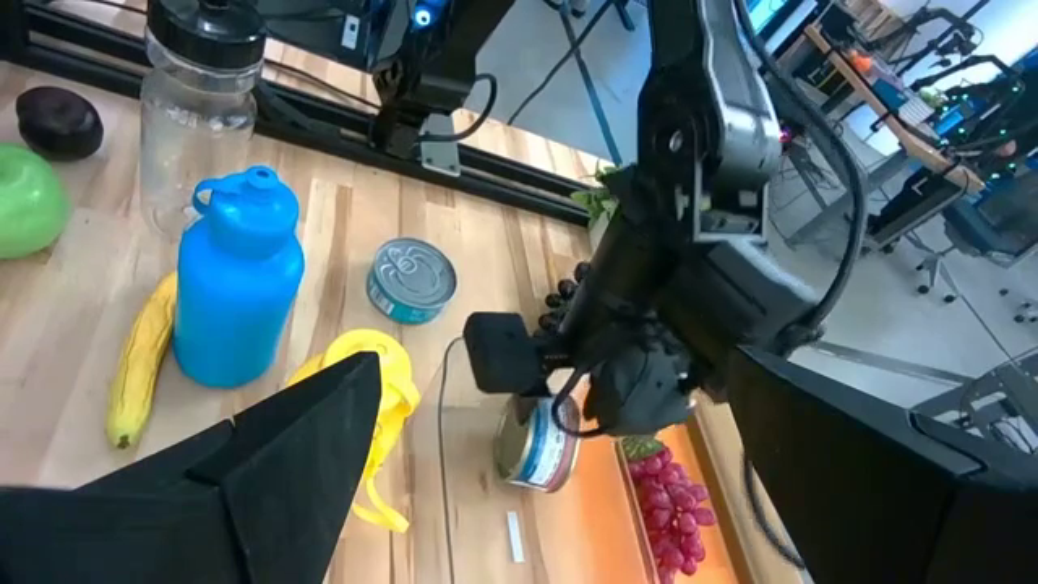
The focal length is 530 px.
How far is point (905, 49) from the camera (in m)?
3.361
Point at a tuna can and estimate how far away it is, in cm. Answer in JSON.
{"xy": [536, 448], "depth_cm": 41.2}
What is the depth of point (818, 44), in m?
3.389
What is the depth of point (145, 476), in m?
0.058
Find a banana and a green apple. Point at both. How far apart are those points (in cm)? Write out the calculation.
Banana: at (153, 326), depth ≈ 37.1 cm
Green apple: at (34, 200), depth ≈ 35.7 cm
Offset across the image ≈ 11.3 cm
Depth offset = 37.1 - 35.7 = 1.4 cm
Straight-line distance = sqrt(offset across the image^2 + depth offset^2) = sqrt(11.3^2 + 1.4^2) = 11.4 cm
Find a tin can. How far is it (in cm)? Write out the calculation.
Location: (412, 281)
Opposite edges: (376, 255), (443, 306)
Size in pixels = sqrt((443 - 376)^2 + (306 - 255)^2) = 84 px
Real size ≈ 8.2 cm
Depth = focal length * real size / size in pixels = 530 * 8.2 / 84 = 51.7 cm
